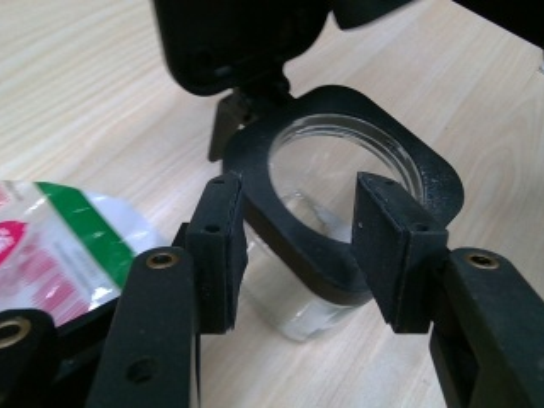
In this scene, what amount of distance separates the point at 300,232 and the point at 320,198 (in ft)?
0.36

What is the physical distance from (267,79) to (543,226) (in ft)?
0.71

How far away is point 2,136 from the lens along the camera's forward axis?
21.1 cm

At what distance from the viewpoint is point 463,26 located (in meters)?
0.36

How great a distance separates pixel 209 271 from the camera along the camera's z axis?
74 millimetres

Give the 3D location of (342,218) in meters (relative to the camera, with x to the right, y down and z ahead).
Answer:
(0.042, 0.009, 0.220)

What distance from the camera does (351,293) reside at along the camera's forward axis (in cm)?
10.3

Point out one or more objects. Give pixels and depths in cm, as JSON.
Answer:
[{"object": "collar", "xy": [340, 213], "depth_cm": 22.2}]

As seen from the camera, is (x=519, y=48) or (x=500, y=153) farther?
(x=519, y=48)

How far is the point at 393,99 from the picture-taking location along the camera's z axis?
28.5cm

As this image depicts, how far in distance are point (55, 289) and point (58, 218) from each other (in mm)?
28

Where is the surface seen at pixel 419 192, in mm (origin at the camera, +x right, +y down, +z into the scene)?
(54, -4, 135)

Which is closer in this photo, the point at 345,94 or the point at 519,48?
the point at 345,94

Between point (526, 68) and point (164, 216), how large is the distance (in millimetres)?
353

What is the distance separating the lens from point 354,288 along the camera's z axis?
0.10 m

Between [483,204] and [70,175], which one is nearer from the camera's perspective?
[70,175]

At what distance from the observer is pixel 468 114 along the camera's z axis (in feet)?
0.95

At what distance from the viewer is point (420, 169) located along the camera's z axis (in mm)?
139
